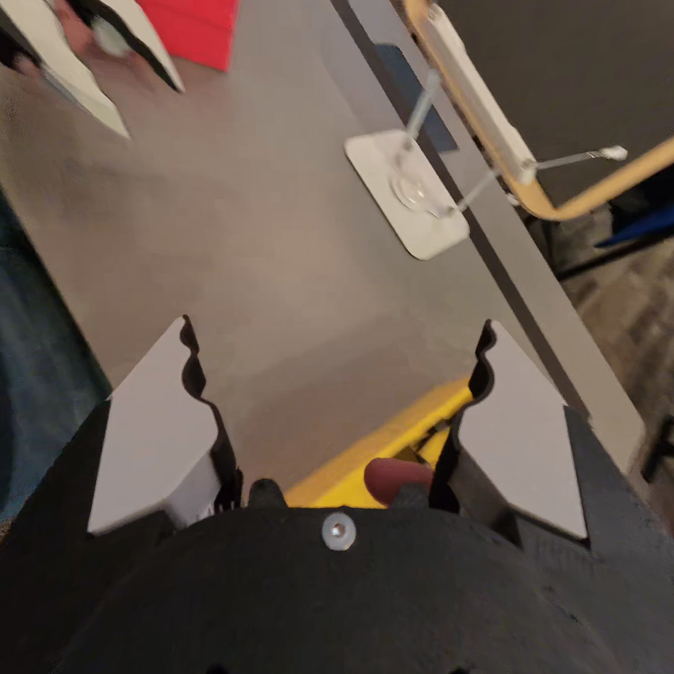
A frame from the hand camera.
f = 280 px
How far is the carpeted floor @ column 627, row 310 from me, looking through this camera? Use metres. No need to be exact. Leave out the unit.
2.20
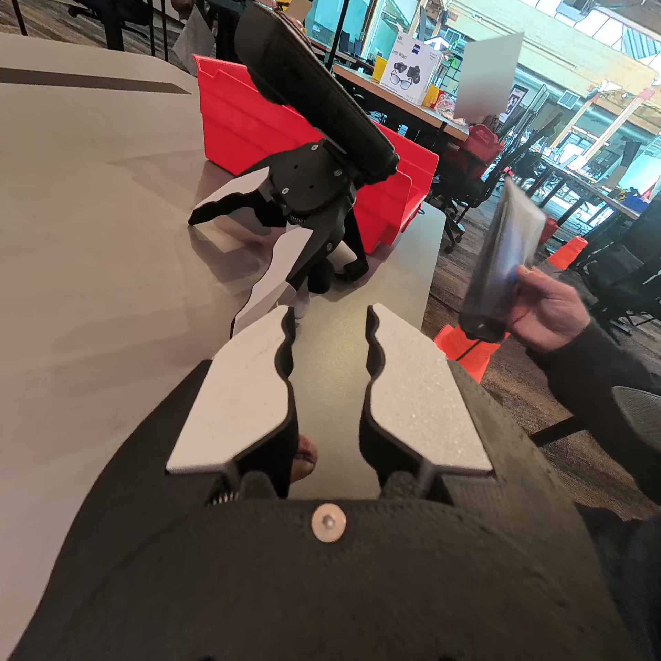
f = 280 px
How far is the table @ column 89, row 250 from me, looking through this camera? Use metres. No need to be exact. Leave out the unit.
0.21
